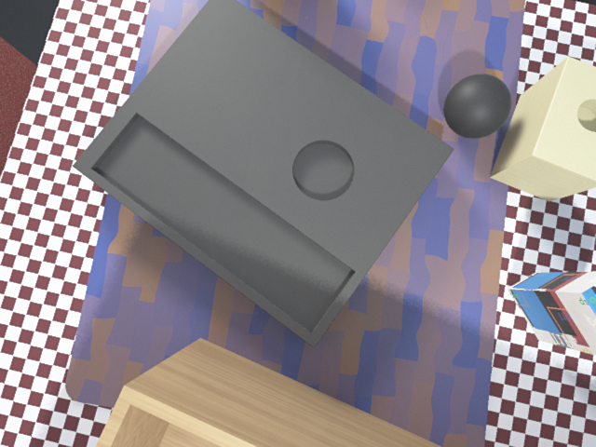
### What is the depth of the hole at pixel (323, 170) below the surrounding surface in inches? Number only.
0.3

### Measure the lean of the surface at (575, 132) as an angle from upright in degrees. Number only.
90

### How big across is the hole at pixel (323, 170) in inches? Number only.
1.6

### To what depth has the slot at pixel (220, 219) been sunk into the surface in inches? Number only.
0.2

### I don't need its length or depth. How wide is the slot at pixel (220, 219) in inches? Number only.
1.9

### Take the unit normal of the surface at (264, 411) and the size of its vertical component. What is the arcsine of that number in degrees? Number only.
0

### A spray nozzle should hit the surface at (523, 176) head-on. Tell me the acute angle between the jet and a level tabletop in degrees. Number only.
0

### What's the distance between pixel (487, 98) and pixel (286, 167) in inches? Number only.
5.3

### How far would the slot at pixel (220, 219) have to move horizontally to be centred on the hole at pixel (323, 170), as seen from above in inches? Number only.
2.9

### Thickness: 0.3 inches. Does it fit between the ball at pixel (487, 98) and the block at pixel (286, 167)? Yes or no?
yes

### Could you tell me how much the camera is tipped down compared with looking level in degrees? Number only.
83

